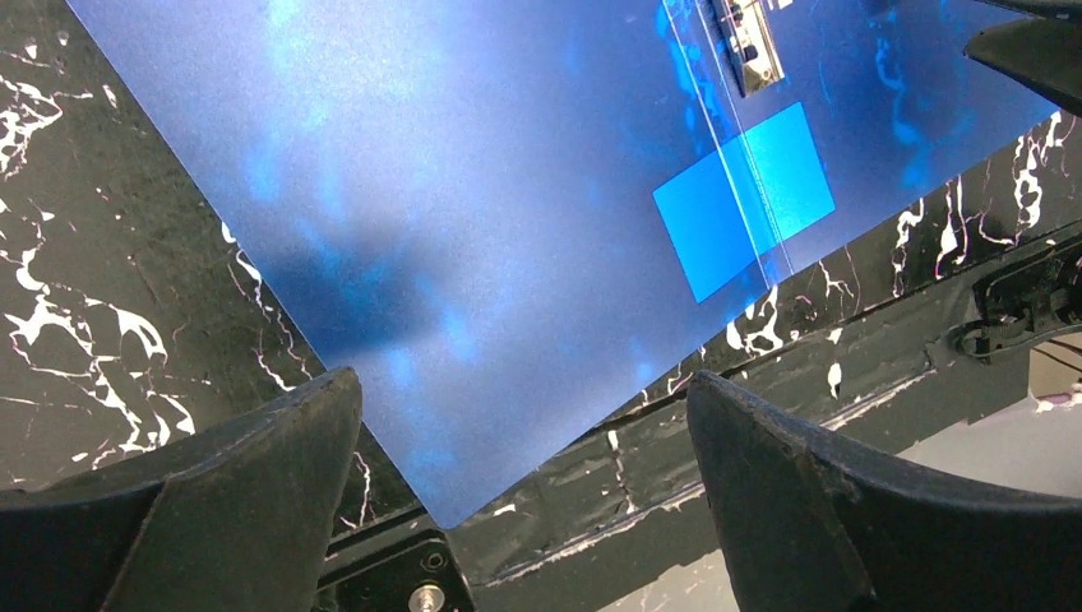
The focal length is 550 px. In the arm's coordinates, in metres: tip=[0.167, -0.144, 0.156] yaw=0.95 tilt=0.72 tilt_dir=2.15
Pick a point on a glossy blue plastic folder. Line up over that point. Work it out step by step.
Glossy blue plastic folder: at (512, 194)
Going straight down, the gripper lands at: (441, 289)
Error right in the picture ≈ 0.036 m
Error up in the picture ≈ 0.047 m
Picture right, in the arm's axes = (cos(yaw), sin(yaw)) = (cos(0.95), sin(0.95)) = (0.582, 0.813)
Picture up, in the arm's axes = (-sin(yaw), cos(yaw)) = (-0.813, 0.582)
Move = error right × picture right + error up × picture up = 0.036 × (0.582, 0.813) + 0.047 × (-0.813, 0.582) = (-0.017, 0.057) m
New position = tip + move = (0.167, -0.144) + (-0.017, 0.057) = (0.150, -0.087) m
Distance to move = √((-0.017)² + 0.057²) = 0.059 m
Lined up before moving (within 0.02 m)? 0.059 ≥ 0.02, so no
